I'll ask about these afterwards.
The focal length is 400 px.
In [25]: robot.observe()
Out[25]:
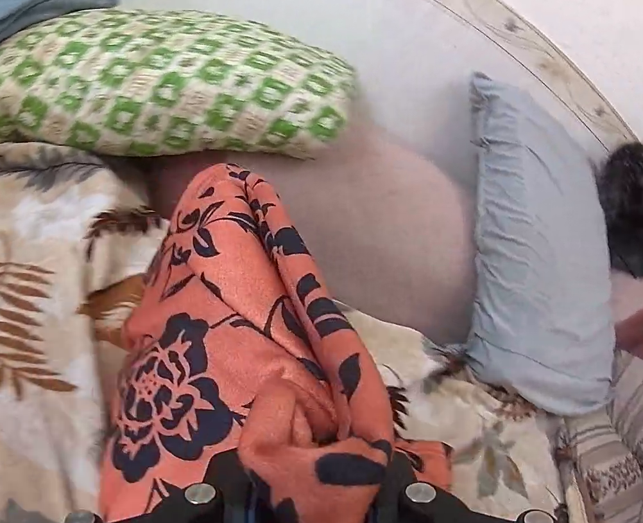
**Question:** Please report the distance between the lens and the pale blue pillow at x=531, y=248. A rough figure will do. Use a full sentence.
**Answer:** The distance from the camera to the pale blue pillow at x=531, y=248 is 528 mm.

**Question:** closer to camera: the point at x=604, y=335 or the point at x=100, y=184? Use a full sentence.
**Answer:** Between the point at x=604, y=335 and the point at x=100, y=184, the one more in the foreground is the point at x=100, y=184.

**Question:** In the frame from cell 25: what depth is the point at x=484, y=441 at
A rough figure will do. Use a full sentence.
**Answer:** The distance from the camera to the point at x=484, y=441 is 459 mm.

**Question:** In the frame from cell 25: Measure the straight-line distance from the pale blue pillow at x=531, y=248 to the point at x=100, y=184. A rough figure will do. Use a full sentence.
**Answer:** The actual distance between the pale blue pillow at x=531, y=248 and the point at x=100, y=184 is close to 584 mm.

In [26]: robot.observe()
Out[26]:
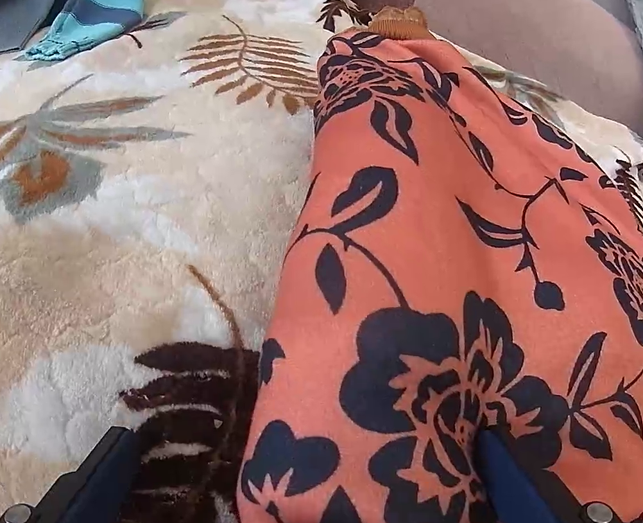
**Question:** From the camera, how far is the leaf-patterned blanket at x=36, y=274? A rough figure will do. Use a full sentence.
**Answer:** From the lens, the leaf-patterned blanket at x=36, y=274 is about 115 mm away.

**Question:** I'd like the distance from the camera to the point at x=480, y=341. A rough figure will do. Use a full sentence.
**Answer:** In camera coordinates, the point at x=480, y=341 has a depth of 99 mm.

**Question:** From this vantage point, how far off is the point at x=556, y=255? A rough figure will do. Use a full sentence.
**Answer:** The camera depth at the point at x=556, y=255 is 127 mm.

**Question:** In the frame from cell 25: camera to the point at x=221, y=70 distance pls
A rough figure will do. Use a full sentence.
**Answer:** From the lens, the point at x=221, y=70 is about 430 mm away.

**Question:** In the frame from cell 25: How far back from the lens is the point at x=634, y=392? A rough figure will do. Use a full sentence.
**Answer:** Along the camera's viewing axis, the point at x=634, y=392 is 596 mm out.

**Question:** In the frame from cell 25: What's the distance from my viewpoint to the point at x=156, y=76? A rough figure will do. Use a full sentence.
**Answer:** The point at x=156, y=76 appears at a camera distance of 404 mm.

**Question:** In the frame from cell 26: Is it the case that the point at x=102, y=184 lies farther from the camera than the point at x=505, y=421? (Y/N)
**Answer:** Y

